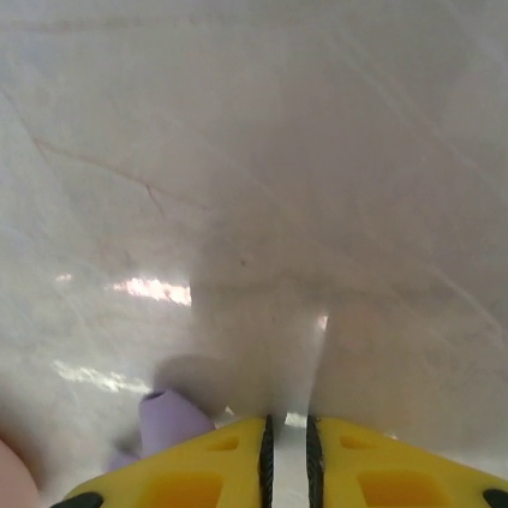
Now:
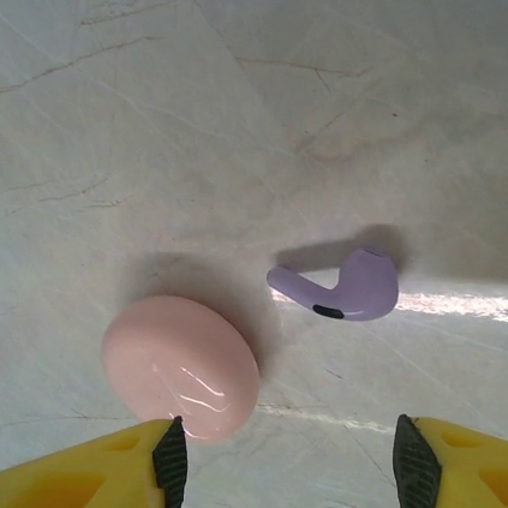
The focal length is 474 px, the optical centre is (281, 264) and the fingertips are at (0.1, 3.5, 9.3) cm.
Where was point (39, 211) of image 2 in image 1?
out of view
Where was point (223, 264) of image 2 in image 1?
[0, 375]
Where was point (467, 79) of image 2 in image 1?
[335, 247]
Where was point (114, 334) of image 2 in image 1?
out of view
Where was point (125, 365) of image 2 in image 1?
out of view
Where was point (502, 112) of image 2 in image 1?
[368, 290]
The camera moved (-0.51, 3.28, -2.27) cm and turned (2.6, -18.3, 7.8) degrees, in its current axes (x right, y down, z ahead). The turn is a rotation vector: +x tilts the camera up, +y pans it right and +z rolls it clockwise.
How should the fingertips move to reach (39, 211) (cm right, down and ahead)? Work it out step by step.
Same point in image 1: out of view, so can't triangulate
Depth ≈ 14.4 cm
Right of the camera = (x - centre x) * depth / focal length = (39 - 281) * 14.4 / 474 = -7.4 cm
Down from the camera = (y - centre y) * depth / focal length = (211 - 264) * 14.4 / 474 = -1.6 cm
Offset = (right, down, depth) - fingertips = (-7.4, -1.6, 14.4) - (0.1, 3.5, 9.3) = (-7.5, -5.1, 5.1) cm
If I closed now, would that point be between the fingertips? no
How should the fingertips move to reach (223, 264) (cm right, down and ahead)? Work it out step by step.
Same point in image 1: (0, 375)
Lens distortion: small
Corrected for the turn = (0, 375) rotated by (-2.6, 18.3, -7.8) degrees = (191, 407)
Parallax in y = 407 - 264 = 143 px
Pixels from centre = 407 - 264 = 143 px
Depth = (focal length * move down - pixels from centre * move ahead) / parallax = (474 * 3.28 - 143 * (-2.27)) / 143 = (1554.72 - (-324.61)) / 143 = 1879.33 / 143 = 13.1 cm
Right of the camera = (x - centre x) * depth / focal length = (223 - 281) * 13.1 / 474 = -1.6 cm
Down from the camera = (y - centre y) * depth / focal length = (264 - 264) * 13.1 / 474 = 0.0 cm
Offset = (right, down, depth) - fingertips = (-1.6, 0.0, 13.1) - (0.1, 3.5, 9.3) = (-1.7, -3.5, 3.8) cm
If I closed now, would that point be between the fingertips? no
